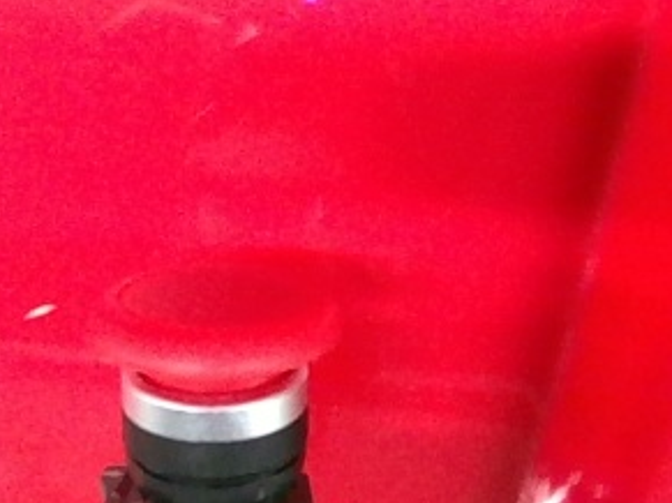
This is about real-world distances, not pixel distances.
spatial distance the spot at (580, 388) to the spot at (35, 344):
110 millimetres
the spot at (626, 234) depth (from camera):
168 millimetres
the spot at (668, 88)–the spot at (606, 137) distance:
14 millimetres
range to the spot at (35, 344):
180 millimetres
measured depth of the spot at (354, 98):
162 millimetres
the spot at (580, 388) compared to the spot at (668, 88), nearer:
The spot at (668, 88)
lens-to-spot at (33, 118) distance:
163 millimetres
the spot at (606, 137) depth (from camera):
165 millimetres
